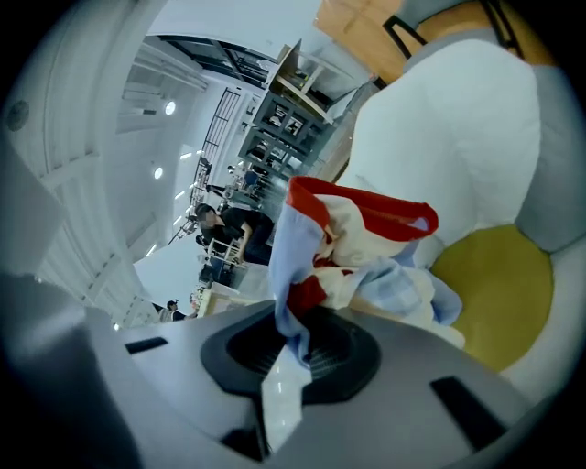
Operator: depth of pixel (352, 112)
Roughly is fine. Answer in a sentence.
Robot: The camera is 780 mm from pixel (352, 112).
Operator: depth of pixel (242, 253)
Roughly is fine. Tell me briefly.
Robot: 1191 mm.
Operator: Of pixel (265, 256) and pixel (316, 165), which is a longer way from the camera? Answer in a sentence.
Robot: Pixel (265, 256) lies farther out.
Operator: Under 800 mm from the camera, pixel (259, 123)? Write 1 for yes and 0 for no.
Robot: 0
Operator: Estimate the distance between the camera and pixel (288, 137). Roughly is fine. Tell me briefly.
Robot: 1222 mm, roughly.
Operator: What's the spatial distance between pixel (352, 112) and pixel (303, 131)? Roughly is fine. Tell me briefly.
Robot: 560 mm
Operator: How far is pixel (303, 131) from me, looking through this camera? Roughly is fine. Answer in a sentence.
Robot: It's about 1205 mm away.
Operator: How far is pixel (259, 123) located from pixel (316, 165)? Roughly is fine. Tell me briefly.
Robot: Close to 707 mm.
